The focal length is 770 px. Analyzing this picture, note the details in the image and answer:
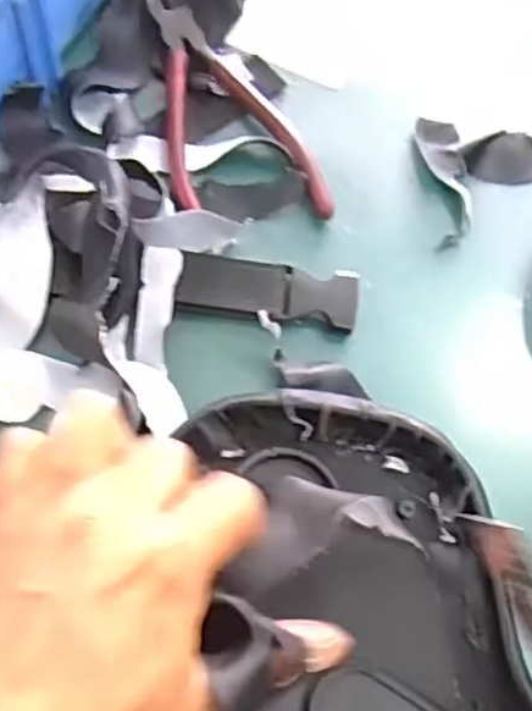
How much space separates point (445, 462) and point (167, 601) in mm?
117

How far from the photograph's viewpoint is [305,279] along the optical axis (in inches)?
13.96

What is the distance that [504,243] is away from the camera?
15.18 inches

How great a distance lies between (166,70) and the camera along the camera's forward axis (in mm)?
394

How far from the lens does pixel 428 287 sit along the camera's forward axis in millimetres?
377

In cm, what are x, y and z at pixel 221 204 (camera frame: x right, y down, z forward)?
(-2.2, -7.4, 38.0)

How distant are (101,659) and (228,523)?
52 millimetres

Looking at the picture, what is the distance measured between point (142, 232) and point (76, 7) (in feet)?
0.46

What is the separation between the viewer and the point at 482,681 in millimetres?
256

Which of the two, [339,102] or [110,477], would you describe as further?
[339,102]

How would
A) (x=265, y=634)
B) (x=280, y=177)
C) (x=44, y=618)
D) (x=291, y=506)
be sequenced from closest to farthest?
(x=44, y=618) → (x=265, y=634) → (x=291, y=506) → (x=280, y=177)

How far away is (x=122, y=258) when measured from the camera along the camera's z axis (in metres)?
0.33

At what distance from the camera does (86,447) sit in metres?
0.22

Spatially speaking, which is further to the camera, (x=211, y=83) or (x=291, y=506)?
(x=211, y=83)

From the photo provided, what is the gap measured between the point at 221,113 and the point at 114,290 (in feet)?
0.43

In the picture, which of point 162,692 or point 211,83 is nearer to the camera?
point 162,692

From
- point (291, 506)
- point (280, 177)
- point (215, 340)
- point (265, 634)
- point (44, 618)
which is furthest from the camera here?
point (280, 177)

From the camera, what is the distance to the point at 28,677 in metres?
0.17

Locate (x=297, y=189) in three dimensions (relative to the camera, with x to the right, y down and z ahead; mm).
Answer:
(15, -82, 387)

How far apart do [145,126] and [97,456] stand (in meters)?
0.22

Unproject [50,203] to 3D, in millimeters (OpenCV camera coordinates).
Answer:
(-99, -70, 352)

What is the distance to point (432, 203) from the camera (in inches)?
15.54

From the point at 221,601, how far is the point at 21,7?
270mm
